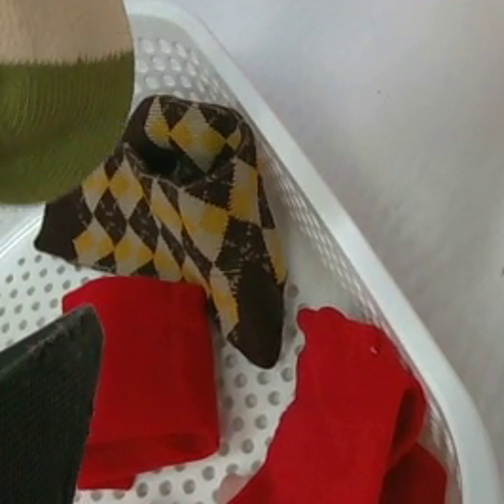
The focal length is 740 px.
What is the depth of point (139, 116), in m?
0.386
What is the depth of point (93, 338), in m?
0.143
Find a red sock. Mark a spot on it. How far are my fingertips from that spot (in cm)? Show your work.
Where the fingertips would meet: at (315, 321), depth ~ 14.9 cm
Red sock: at (158, 396), depth ~ 31.5 cm
Ahead = object depth - fingertip depth = 31.5 - 14.9 = 16.6 cm
Right of the fingertips ~ -6.9 cm
Down from the fingertips ~ 5.5 cm
Total distance = sqrt(ahead**2 + right**2 + down**2) = sqrt(16.6**2 + (-6.9)**2 + 5.5**2) = 18.8 cm
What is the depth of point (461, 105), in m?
0.390
